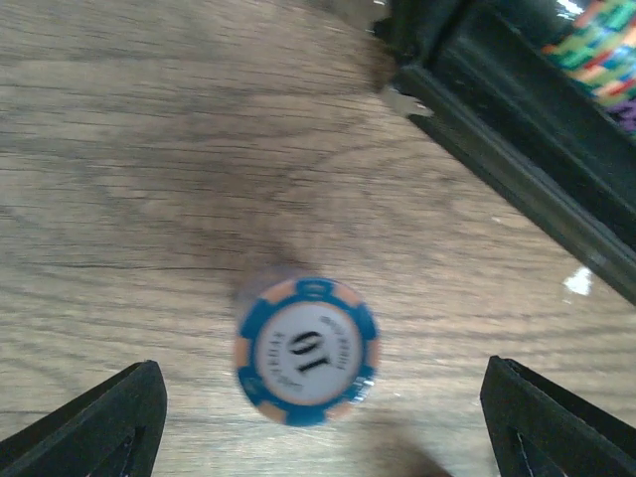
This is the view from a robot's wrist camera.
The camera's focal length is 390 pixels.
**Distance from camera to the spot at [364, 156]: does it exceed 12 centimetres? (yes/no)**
yes

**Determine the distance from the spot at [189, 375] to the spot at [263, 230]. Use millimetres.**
about 69 millimetres

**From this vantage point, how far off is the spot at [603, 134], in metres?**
about 0.186 metres

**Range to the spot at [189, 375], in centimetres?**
about 16.3 centimetres

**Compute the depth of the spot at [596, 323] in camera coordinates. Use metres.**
about 0.206 metres

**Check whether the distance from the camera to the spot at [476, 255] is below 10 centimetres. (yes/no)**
no

